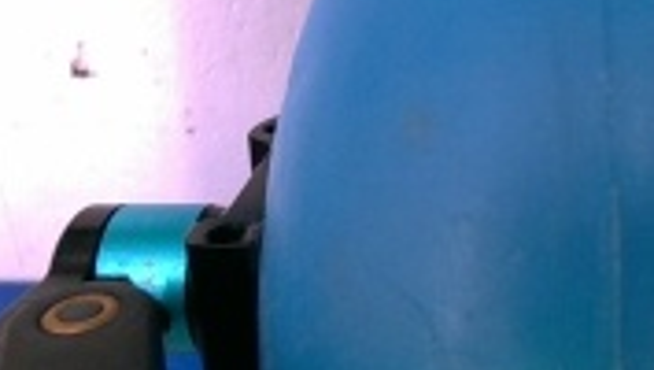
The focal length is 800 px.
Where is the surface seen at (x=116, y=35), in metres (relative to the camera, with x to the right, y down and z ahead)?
(-0.071, -0.052, 0.295)

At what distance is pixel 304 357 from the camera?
0.241 ft

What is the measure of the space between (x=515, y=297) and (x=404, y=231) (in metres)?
0.01

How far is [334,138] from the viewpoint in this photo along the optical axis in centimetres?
7.5

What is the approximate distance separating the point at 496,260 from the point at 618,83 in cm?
1.8

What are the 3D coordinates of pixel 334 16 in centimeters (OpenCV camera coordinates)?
(0.1, -1.7, 8.0)

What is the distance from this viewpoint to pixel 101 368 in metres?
0.07

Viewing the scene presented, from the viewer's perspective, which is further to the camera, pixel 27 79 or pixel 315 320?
pixel 27 79

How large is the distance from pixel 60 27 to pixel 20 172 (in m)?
0.06

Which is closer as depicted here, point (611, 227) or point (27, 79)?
point (611, 227)

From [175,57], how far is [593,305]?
0.25 metres

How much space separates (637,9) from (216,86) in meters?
0.24

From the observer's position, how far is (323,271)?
73 millimetres

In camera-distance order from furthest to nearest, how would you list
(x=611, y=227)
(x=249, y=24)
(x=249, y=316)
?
(x=249, y=24)
(x=249, y=316)
(x=611, y=227)

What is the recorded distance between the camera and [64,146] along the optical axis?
31.6 cm

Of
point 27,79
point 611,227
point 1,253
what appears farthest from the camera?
point 1,253

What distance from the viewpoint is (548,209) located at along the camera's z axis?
0.07 m

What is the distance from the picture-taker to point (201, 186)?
12.28 inches

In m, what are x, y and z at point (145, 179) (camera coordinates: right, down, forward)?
(-0.065, -0.002, 0.315)

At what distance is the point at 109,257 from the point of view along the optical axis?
3.80 inches

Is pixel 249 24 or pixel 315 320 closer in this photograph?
pixel 315 320

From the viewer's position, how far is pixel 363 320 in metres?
0.07
